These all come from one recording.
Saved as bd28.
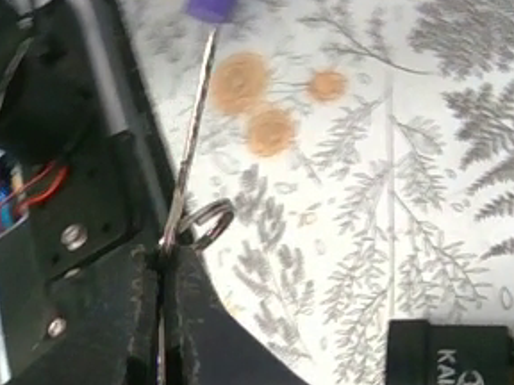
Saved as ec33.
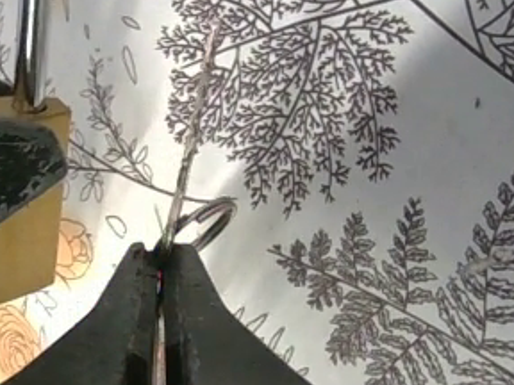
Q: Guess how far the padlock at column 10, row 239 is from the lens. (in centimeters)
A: Approx. 16.4 cm.
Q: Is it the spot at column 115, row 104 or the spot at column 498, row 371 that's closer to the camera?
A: The spot at column 498, row 371.
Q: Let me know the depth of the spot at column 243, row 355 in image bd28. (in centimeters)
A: Approx. 9.1 cm.
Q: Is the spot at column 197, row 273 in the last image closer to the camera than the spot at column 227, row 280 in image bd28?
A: Yep.
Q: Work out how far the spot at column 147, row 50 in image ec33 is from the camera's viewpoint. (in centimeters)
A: Approx. 17.5 cm.
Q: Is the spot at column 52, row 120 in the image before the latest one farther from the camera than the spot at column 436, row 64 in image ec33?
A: Yep.
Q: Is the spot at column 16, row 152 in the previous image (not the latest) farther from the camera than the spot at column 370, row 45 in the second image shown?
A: Yep.
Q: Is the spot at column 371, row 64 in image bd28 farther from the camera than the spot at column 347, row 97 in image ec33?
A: Yep.
